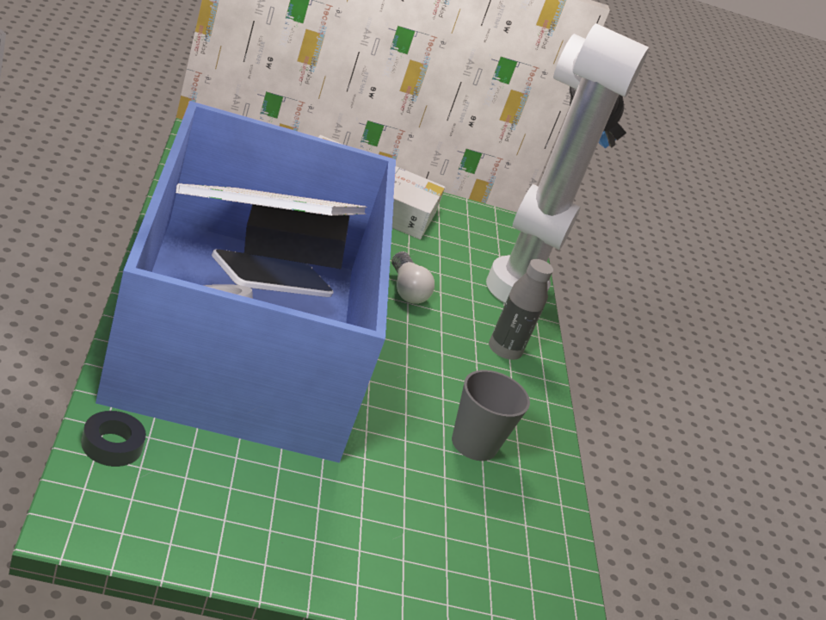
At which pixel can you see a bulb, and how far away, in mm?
(412,279), 1559 mm

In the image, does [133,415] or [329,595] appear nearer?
[329,595]

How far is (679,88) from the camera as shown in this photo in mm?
4915

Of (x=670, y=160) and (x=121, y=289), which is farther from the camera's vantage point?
(x=670, y=160)

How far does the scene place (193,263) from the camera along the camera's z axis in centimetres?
150.8

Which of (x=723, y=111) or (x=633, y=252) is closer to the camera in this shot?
(x=633, y=252)

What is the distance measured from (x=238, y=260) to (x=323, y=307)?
0.173 meters

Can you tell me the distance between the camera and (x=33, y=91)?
3.347 m

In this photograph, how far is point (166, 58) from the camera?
3.751 meters

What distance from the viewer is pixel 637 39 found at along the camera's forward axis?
5245mm

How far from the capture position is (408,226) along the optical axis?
1720 millimetres

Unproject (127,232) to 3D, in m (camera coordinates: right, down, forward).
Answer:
(-0.685, -0.187, 2.950)

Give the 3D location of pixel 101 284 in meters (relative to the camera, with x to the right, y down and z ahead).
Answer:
(-0.698, -0.057, 2.755)

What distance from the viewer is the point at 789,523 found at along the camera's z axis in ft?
9.252

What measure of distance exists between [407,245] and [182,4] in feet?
8.807

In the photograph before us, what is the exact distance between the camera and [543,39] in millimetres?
1887

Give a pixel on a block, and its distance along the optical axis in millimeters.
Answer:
[296,235], 1383 millimeters

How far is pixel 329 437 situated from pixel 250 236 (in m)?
0.259

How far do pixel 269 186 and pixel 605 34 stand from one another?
1.473ft
